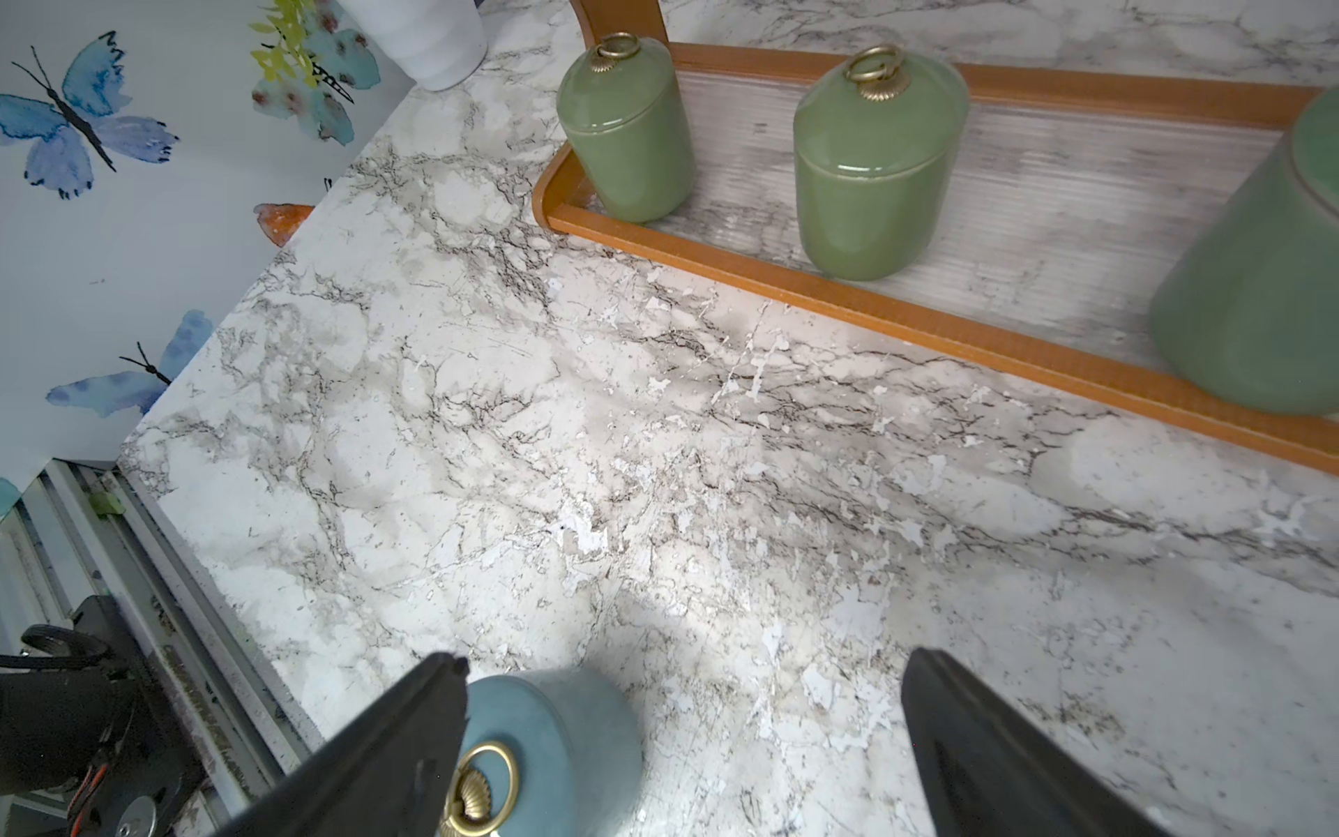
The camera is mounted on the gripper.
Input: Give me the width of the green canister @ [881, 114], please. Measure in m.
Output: about 0.071 m
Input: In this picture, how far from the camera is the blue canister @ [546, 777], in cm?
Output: about 16.0 cm
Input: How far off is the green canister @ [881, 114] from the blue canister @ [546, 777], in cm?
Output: about 27.3 cm
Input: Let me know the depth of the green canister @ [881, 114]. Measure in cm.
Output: about 20.0 cm
